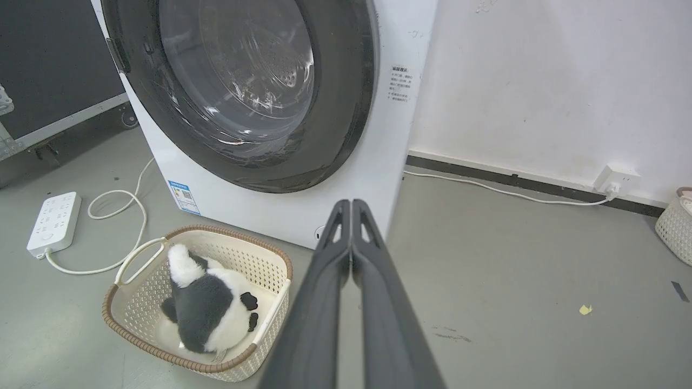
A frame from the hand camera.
* **nearest to cam (the surface at (x=561, y=198)|the surface at (x=219, y=213)):** The surface at (x=219, y=213).
* **the surface at (x=318, y=121) depth estimate:** 41 cm.
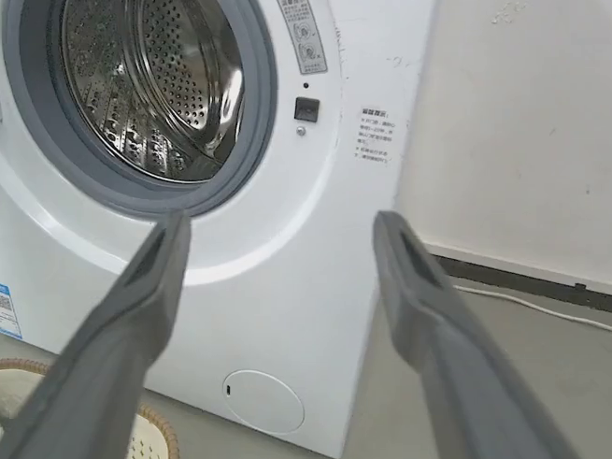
* **nearest to cam (the surface at (x=374, y=40)|the surface at (x=29, y=78)):** The surface at (x=374, y=40).
* **the surface at (x=360, y=74) depth estimate:** 38 cm.
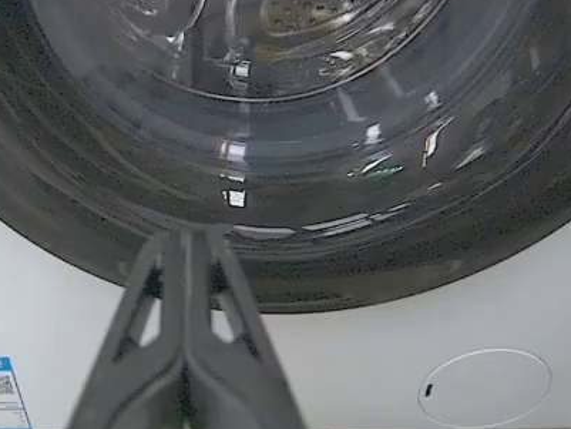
* **nearest to cam (the surface at (x=541, y=404)|the surface at (x=143, y=27)):** The surface at (x=143, y=27).
* **the surface at (x=536, y=117) depth estimate:** 43 cm.
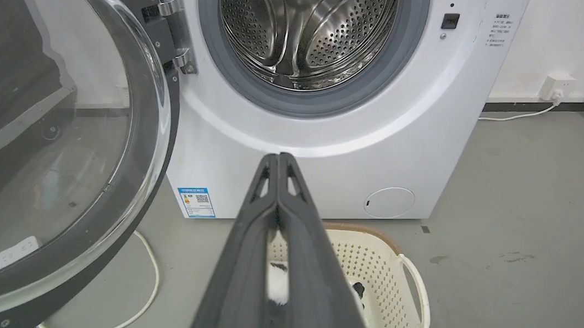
* **nearest to cam (the surface at (x=534, y=276)|the surface at (x=521, y=31)):** The surface at (x=534, y=276).
* **the surface at (x=461, y=262) depth estimate:** 62 cm.
